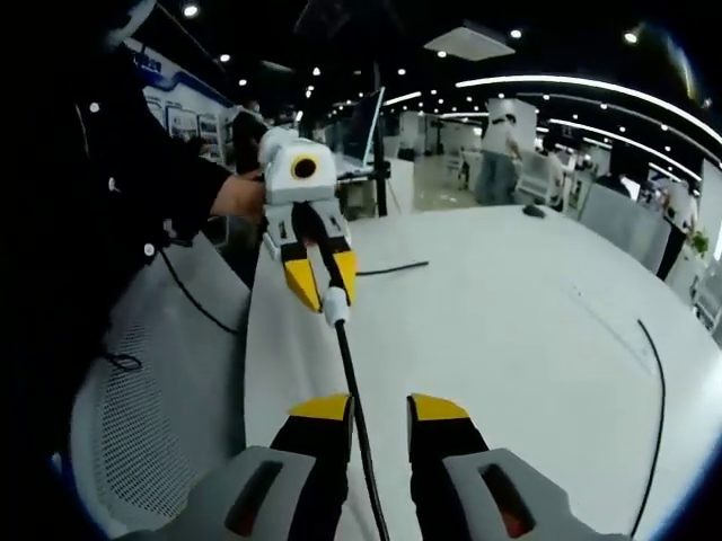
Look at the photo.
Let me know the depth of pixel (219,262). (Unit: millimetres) Approximately 366 millimetres
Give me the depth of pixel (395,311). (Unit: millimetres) Approximately 355 millimetres
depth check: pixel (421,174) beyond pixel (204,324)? Yes
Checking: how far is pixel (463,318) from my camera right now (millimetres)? Approximately 333 millimetres
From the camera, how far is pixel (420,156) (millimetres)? Approximately 4938 millimetres
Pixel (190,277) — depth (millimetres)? Approximately 274 millimetres
